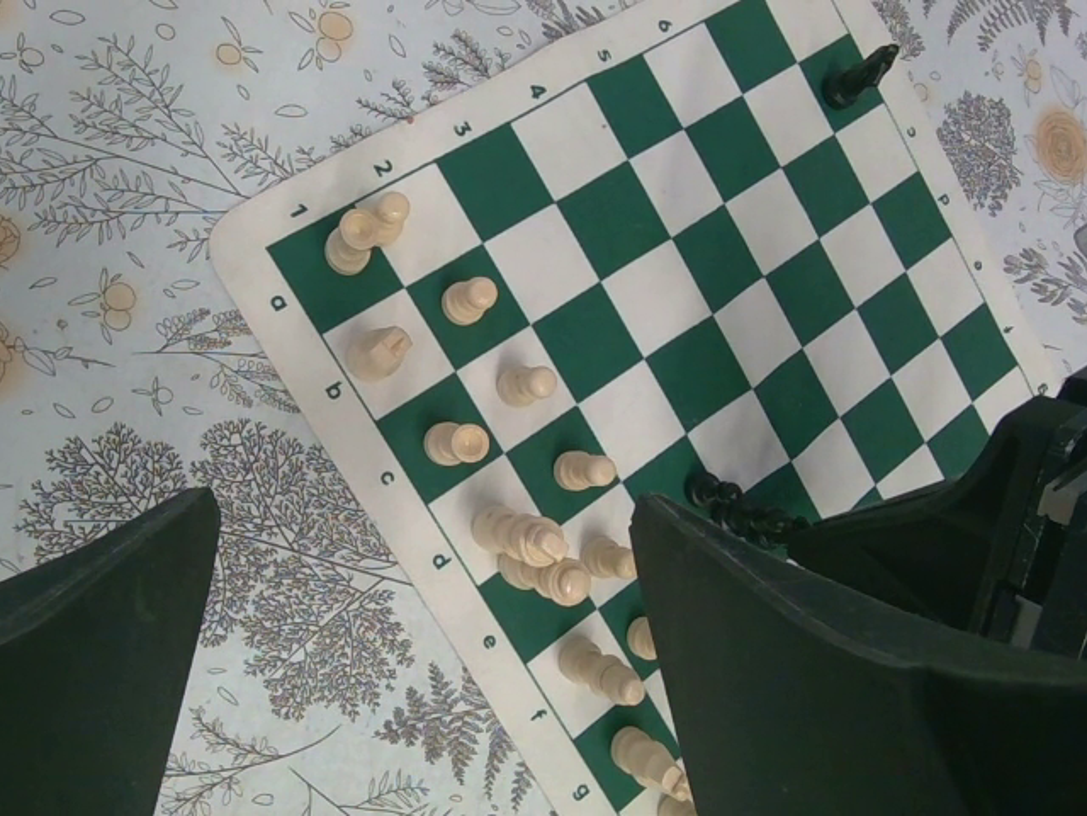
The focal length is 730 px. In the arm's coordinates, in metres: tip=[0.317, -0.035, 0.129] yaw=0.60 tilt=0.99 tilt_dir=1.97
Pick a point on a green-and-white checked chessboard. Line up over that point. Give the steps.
Green-and-white checked chessboard: at (717, 230)
Going straight down, the gripper lands at: (335, 495)
Offset right in the image ≈ 0.164 m
Offset up in the image ≈ 0.114 m
Image right, in the arm's axes = (cos(yaw), sin(yaw)) = (cos(0.60), sin(0.60)) = (0.825, 0.565)
Image up, in the arm's axes = (-sin(yaw), cos(yaw)) = (-0.565, 0.825)
Move = offset right * image right + offset up * image up = 0.164 * (0.825, 0.565) + 0.114 * (-0.565, 0.825) = (0.071, 0.187) m
Target = tip + move = (0.317, -0.035) + (0.071, 0.187) = (0.388, 0.152) m
Length of the move = sqrt(0.071^2 + 0.187^2) = 0.200 m
Already lined up (within 0.02 m)? 0.200 >= 0.02, so no
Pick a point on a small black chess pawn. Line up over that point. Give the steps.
Small black chess pawn: at (846, 84)
Going straight down, the gripper lands at: (335, 495)
Offset right in the image ≈ 0.227 m
Offset up in the image ≈ 0.185 m
Image right, in the arm's axes = (cos(yaw), sin(yaw)) = (cos(0.60), sin(0.60)) = (0.825, 0.565)
Image up, in the arm's axes = (-sin(yaw), cos(yaw)) = (-0.565, 0.825)
Move = offset right * image right + offset up * image up = 0.227 * (0.825, 0.565) + 0.185 * (-0.565, 0.825) = (0.083, 0.281) m
Target = tip + move = (0.317, -0.035) + (0.083, 0.281) = (0.400, 0.246) m
Length of the move = sqrt(0.083^2 + 0.281^2) = 0.293 m
Already lined up (within 0.02 m)? 0.293 >= 0.02, so no
